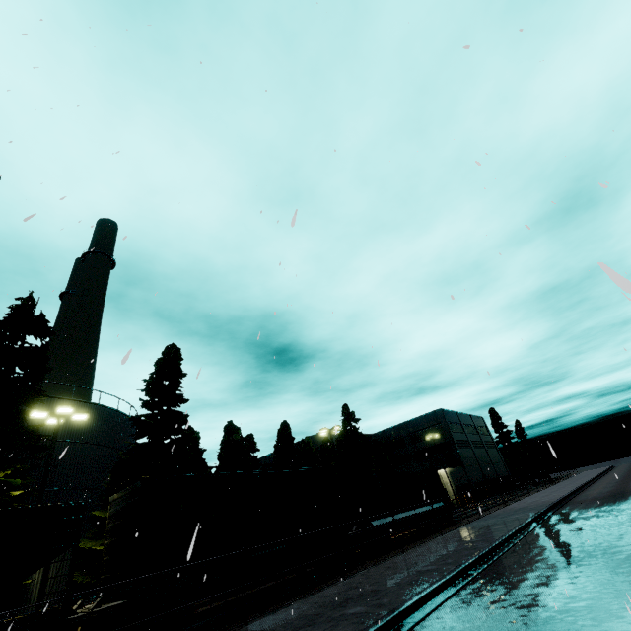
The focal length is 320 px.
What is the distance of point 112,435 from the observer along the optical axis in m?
26.2

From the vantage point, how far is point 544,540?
14.0 m

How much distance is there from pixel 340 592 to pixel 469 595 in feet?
16.6

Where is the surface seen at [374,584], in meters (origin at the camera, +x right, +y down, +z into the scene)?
(2.23, 10.20, 11.98)

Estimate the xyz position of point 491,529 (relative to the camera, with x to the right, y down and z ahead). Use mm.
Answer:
(10354, 12617, 18562)

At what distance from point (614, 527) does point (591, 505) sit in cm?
1048

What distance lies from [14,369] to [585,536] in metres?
31.7

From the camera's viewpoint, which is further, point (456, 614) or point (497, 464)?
point (497, 464)

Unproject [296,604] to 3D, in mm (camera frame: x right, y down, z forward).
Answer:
(-705, 10612, 11570)

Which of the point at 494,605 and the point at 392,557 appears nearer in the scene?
the point at 494,605

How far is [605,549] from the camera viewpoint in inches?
419

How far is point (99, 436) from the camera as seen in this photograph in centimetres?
2481

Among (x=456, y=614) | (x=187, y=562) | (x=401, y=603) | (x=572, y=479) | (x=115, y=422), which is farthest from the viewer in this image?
(x=572, y=479)

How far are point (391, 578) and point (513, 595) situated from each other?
5.24 metres

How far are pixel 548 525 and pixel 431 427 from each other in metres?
43.0

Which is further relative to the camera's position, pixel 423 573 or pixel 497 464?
pixel 497 464

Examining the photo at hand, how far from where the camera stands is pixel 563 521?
17781 mm

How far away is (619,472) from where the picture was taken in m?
45.5

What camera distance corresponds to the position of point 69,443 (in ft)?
74.4

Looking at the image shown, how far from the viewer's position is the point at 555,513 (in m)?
21.4

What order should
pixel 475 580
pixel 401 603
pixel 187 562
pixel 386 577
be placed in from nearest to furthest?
pixel 401 603
pixel 475 580
pixel 187 562
pixel 386 577

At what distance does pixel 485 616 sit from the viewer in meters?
7.53

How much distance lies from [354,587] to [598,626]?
873cm
